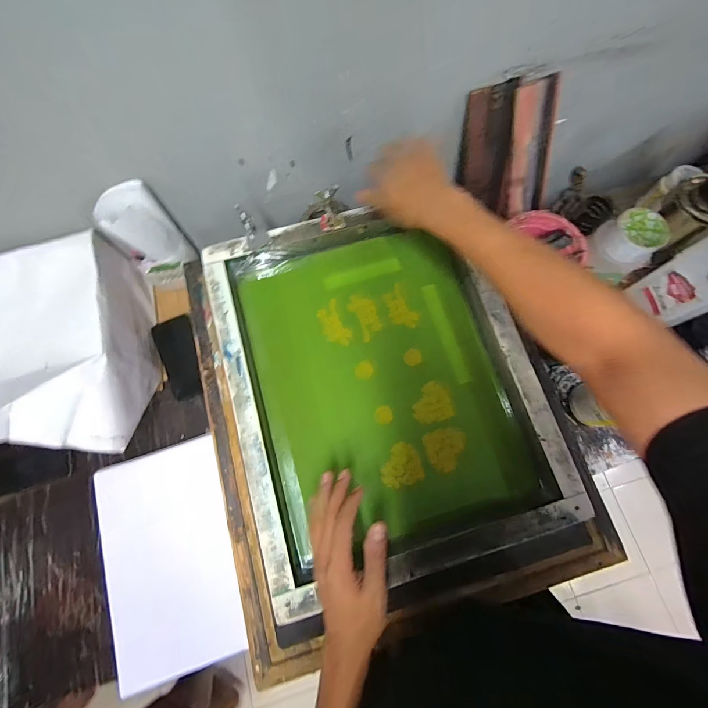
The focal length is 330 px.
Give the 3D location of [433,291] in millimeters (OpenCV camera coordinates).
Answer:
(126, -100, 532)

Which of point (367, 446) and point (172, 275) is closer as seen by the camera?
point (367, 446)

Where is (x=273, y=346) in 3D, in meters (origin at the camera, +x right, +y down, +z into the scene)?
(-0.123, -0.012, 0.510)

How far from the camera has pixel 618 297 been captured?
0.27m

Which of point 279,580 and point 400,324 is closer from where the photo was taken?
point 279,580

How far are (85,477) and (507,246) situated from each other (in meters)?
0.78

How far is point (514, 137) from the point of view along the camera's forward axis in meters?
0.57

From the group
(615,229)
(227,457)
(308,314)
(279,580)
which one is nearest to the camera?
(279,580)

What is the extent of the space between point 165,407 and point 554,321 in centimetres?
66.2

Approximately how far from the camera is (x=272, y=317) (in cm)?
52.4

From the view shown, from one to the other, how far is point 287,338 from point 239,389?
11.0 centimetres

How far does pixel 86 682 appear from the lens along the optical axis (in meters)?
0.53

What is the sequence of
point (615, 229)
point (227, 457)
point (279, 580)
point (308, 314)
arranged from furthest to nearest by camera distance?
point (615, 229) > point (308, 314) > point (227, 457) > point (279, 580)

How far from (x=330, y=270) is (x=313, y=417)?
240 millimetres

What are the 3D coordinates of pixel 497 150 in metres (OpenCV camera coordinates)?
(0.258, -0.365, 0.599)

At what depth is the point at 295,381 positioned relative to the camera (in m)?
0.49

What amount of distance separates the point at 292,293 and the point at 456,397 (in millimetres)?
300

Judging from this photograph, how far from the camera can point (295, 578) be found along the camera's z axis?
0.40 m

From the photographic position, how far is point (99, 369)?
0.51 meters

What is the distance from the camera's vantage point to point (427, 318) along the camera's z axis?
52.0 cm

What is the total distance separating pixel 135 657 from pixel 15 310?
0.60 metres

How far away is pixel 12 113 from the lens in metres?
0.84

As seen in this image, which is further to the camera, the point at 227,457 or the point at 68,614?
the point at 68,614
